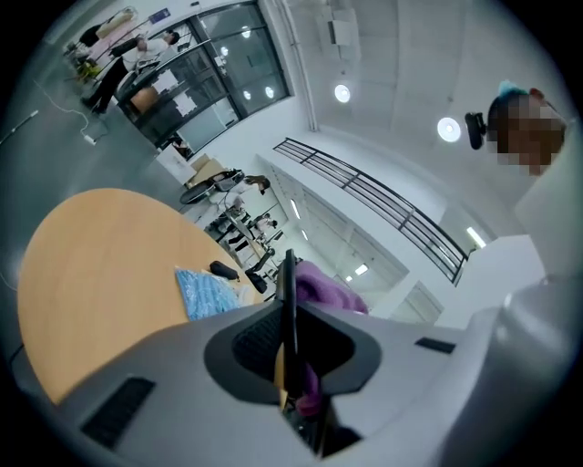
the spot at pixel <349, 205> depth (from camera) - 2.62 meters
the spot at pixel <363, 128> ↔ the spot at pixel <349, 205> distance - 2.81 meters
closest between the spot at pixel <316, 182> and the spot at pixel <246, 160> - the spot at pixel <316, 182>
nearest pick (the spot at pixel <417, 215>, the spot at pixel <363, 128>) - the spot at pixel <417, 215>
